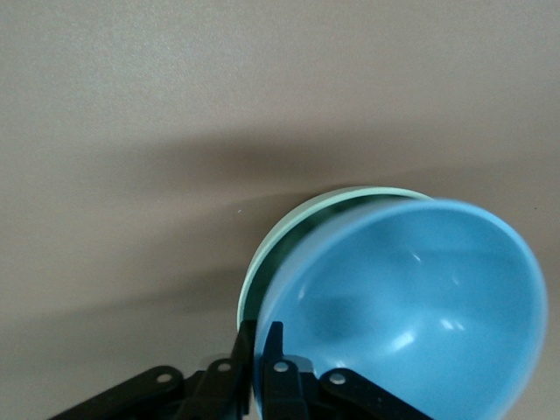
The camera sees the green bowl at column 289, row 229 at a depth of 17.3 centimetres.
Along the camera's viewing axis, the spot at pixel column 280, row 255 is 18.1 centimetres out.
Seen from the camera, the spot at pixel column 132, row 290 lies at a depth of 21.3 centimetres.
